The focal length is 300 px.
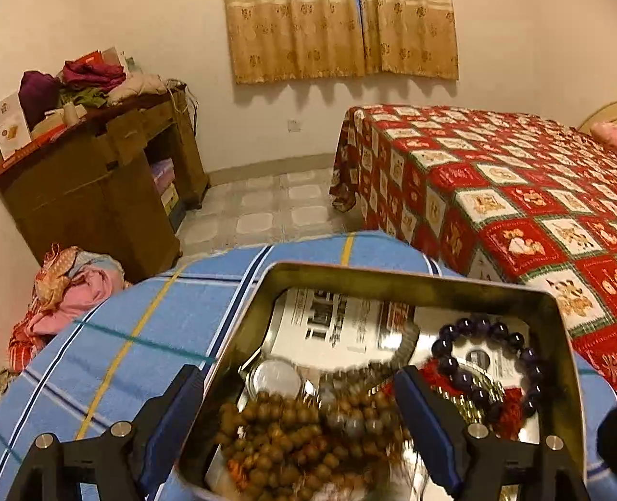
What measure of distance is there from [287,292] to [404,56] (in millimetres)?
1999

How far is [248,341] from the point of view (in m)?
0.17

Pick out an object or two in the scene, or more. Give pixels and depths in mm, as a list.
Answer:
- red patchwork bed [535, 208]: 338 mm
- tin [410, 282]: 181 mm
- blue checked worktop [112, 343]: 205 mm

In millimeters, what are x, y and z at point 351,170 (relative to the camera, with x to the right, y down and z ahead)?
(181, -342, 1219)

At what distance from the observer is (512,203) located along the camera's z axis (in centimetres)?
35.9

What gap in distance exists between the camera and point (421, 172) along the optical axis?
1.726 ft

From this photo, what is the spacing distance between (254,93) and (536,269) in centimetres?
191.5

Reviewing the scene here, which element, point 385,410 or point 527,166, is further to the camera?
point 527,166

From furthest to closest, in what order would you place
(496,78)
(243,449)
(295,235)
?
1. (496,78)
2. (295,235)
3. (243,449)

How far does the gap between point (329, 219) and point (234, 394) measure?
1.38 m

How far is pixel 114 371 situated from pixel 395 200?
66.9 cm

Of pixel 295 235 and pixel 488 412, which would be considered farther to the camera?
pixel 295 235

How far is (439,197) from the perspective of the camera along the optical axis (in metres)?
0.46

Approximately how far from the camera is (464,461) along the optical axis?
0.06 m

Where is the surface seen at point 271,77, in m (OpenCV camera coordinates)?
(-0.219, -1.108, 1.635)

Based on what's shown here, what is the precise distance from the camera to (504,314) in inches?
6.79

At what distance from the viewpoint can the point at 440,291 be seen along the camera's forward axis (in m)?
0.18

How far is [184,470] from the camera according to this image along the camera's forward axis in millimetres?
100
